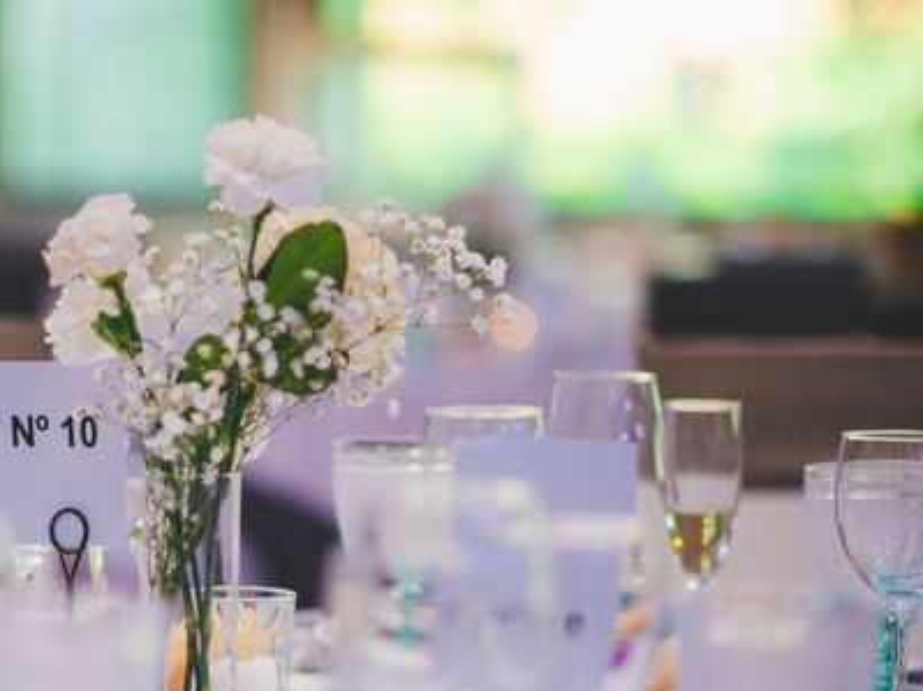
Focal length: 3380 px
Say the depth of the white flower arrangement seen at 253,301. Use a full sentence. Measured from the camera, the white flower arrangement seen at 253,301 is 1.87 meters away.
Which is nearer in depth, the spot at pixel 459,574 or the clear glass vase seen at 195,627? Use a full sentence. Of the clear glass vase seen at 195,627 and the spot at pixel 459,574, the one nearer the lens is the spot at pixel 459,574.
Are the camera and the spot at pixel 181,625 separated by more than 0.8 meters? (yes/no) yes
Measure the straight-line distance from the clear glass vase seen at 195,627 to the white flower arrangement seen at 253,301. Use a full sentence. Between the clear glass vase seen at 195,627 and the white flower arrangement seen at 253,301, the distance is 0.20 meters.
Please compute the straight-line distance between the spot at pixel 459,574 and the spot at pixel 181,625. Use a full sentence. distance from the spot at pixel 459,574 to the spot at pixel 181,625 is roughly 0.55 meters
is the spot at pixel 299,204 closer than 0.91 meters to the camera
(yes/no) no
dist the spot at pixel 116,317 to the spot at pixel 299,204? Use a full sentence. The 3D distance between the spot at pixel 116,317 and the spot at pixel 299,204 comes to 0.12 meters.
